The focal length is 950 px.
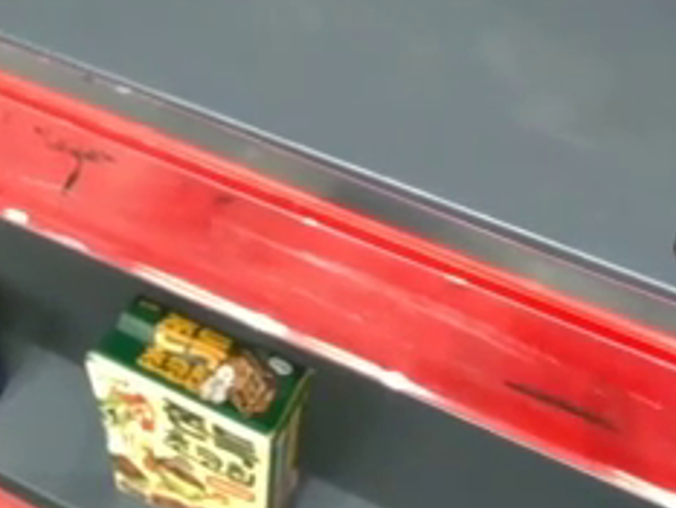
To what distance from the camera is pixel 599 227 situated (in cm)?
24.3

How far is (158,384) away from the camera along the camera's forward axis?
0.50 m

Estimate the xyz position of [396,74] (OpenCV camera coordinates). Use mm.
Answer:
(15, -50, 268)

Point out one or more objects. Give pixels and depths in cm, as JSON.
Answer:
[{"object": "green box", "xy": [198, 422], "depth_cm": 51.1}]

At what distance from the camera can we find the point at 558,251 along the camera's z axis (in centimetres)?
23.7

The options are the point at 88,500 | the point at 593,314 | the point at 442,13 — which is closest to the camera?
the point at 593,314

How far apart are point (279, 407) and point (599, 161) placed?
0.29 meters

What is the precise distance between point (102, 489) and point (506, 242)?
1.495 feet

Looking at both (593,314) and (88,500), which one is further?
(88,500)

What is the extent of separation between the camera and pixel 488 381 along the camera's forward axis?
0.25 meters

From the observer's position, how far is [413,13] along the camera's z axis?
28.3 centimetres

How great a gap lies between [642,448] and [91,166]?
163 mm

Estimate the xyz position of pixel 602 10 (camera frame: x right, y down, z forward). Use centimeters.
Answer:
(7.8, -7.4, 29.3)

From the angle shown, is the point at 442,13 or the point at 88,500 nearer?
the point at 442,13

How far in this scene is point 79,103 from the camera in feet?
0.84

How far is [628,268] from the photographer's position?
23.7 centimetres

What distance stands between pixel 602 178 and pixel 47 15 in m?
0.16

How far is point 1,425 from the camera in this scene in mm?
632
